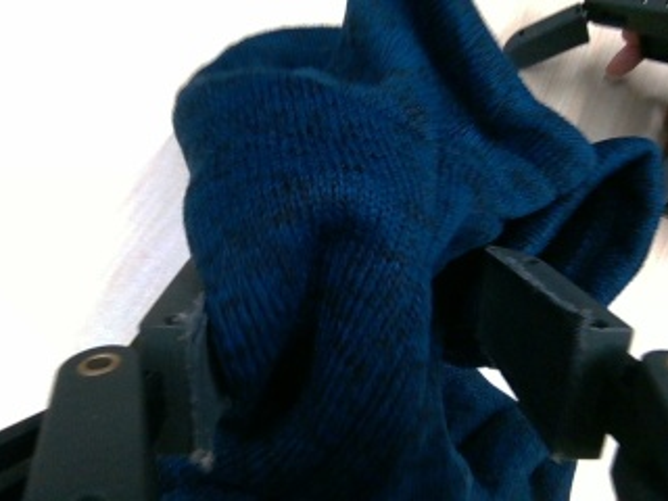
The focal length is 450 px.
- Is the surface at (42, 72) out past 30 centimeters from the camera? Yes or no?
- no
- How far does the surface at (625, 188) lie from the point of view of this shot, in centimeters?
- Looks like 13.6 centimeters.
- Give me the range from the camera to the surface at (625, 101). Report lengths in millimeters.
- Estimated at 269 millimeters.
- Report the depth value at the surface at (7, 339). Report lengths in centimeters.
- 18.4 centimeters.
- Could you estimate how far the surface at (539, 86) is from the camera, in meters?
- 0.265 meters, roughly.
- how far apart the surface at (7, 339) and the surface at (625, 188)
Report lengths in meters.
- I get 0.234 meters.
